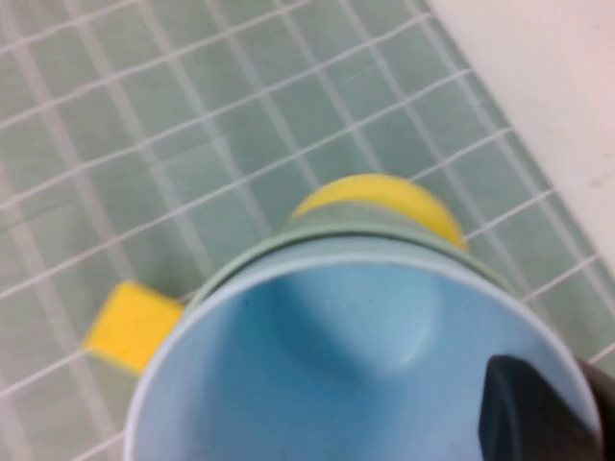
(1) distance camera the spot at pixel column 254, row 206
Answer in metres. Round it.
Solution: 0.36 metres
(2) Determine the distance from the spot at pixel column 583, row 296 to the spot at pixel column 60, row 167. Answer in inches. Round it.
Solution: 13 inches
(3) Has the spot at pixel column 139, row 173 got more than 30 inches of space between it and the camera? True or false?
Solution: False
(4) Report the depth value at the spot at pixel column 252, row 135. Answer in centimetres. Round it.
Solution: 37 centimetres
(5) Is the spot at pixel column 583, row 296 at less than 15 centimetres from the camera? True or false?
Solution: False
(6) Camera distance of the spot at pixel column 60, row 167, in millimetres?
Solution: 353 millimetres
